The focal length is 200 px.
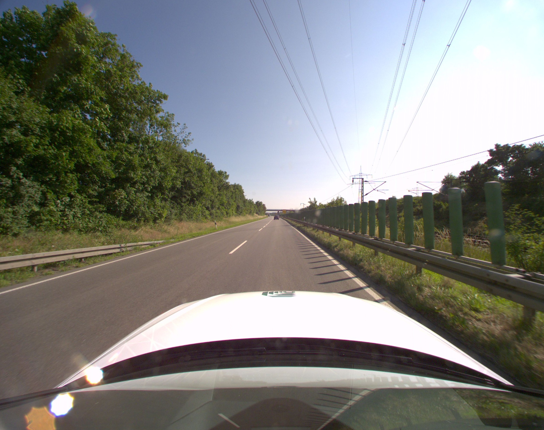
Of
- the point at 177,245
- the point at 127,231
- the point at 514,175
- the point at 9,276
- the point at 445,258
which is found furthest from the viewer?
the point at 514,175

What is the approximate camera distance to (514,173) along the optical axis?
31.0 meters

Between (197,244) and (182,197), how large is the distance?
12.7 m

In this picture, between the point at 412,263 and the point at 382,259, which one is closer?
the point at 412,263

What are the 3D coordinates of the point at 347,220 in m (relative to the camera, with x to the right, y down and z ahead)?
(3.36, 0.30, 9.61)

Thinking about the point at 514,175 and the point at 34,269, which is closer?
the point at 34,269

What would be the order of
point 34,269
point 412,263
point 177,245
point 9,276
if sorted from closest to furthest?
point 412,263 < point 9,276 < point 34,269 < point 177,245

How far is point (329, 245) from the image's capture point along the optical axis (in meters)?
9.29

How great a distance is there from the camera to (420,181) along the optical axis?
96.7 ft

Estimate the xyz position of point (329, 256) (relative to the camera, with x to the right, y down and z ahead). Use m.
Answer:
(1.92, 1.51, 7.25)

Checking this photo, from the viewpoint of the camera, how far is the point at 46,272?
5694 mm

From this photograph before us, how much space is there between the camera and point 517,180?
101ft

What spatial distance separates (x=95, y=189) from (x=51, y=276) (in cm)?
874

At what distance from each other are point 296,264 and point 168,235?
12213 mm

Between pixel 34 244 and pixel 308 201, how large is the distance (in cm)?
2859

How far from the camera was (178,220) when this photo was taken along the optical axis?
20.4 meters

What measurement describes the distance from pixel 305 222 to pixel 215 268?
52.8 ft

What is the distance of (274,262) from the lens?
6485 millimetres

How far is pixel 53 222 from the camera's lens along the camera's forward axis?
911 centimetres

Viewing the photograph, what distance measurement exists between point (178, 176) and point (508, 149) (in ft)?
151

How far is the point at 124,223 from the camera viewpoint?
13168mm

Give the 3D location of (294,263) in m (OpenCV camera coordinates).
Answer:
(0.58, 1.53, 6.34)

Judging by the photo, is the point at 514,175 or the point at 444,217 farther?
the point at 444,217
